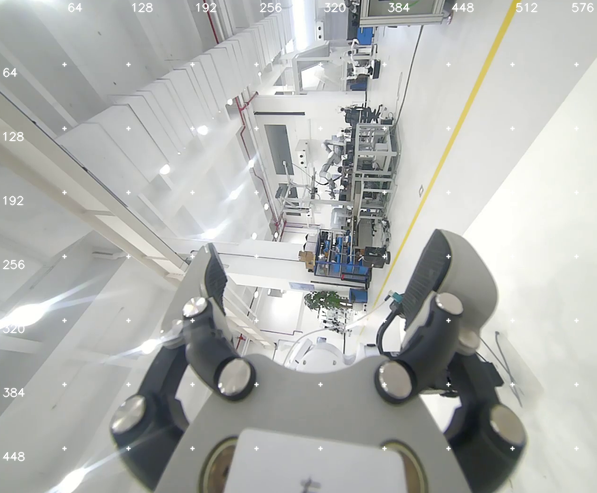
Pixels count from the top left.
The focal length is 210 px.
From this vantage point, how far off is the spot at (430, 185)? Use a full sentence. From the viewpoint of this photo, the spot at (430, 185) is 2.2 m away.
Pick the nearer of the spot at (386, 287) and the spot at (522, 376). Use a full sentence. Comparing how far the spot at (386, 287) and the spot at (522, 376) are from the camera, the nearer is the spot at (522, 376).
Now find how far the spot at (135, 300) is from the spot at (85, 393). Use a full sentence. The segment joining the spot at (85, 393) and the spot at (135, 300) has a length of 1.9 m.
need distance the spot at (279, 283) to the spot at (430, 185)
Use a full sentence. As the crow flies, the spot at (279, 283) to the spot at (430, 185) is 4.9 m.
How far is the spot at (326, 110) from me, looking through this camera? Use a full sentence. The distance from the camera to the spot at (326, 110) is 7.1 m.
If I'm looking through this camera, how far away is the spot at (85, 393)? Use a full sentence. Seen from the camera, the spot at (85, 393) lies at a depth of 5.1 m.
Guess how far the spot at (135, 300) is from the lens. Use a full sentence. In camera coordinates, the spot at (135, 300) has a depth of 5.7 m.
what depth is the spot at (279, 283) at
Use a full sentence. Looking through the camera, the spot at (279, 283) is about 6.3 m away.
